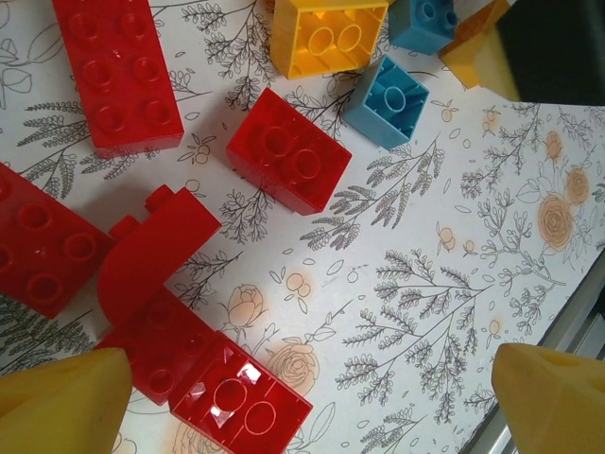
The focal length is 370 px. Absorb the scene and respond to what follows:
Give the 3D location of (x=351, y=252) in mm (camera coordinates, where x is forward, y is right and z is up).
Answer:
(190, 23, -13)

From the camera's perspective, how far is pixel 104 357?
0.083 metres

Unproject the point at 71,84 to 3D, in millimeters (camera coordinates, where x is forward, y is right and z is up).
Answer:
(142, -91, 56)

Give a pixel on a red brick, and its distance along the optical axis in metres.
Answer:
(241, 406), 0.140 metres

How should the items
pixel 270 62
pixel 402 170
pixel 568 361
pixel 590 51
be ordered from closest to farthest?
pixel 568 361
pixel 590 51
pixel 270 62
pixel 402 170

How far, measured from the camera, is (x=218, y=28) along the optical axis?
0.551ft

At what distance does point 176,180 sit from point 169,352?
70mm

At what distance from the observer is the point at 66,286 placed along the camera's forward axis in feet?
0.396

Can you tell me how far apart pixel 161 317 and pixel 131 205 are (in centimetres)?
4.8

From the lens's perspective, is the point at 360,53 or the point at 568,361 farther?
the point at 360,53

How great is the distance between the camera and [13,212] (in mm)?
116

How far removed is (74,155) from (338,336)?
0.141 meters

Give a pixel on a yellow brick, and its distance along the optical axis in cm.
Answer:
[325,38], 16.5 cm

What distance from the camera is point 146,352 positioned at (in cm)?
12.8

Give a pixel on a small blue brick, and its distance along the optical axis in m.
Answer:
[388,100], 0.187 m

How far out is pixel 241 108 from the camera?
17.0 centimetres

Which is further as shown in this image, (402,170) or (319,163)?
(402,170)

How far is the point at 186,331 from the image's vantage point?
13.3 centimetres

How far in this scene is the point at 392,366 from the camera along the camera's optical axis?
19.7 cm

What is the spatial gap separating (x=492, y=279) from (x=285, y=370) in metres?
0.147
